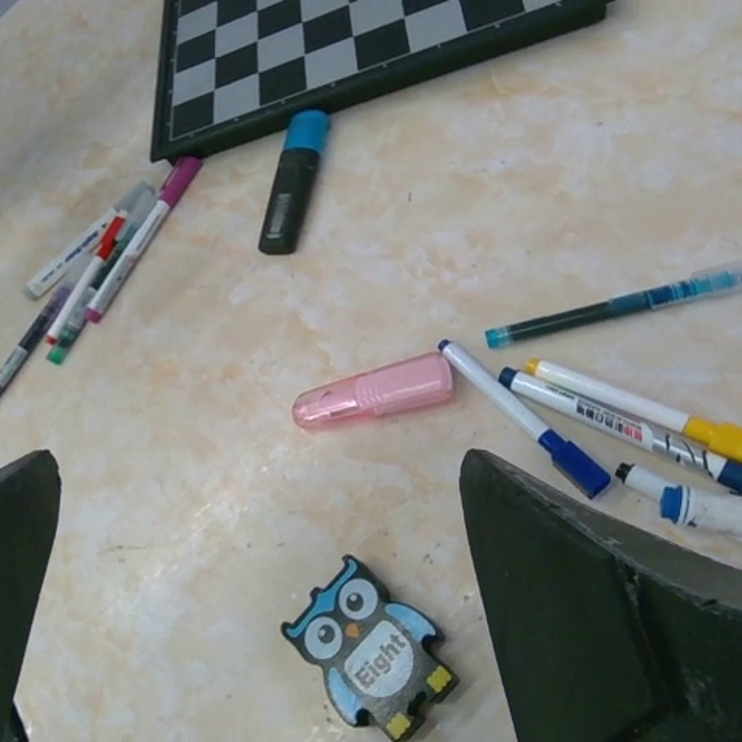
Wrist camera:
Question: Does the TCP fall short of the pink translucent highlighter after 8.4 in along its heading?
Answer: no

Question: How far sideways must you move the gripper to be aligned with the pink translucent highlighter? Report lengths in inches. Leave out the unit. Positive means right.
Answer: 2.8

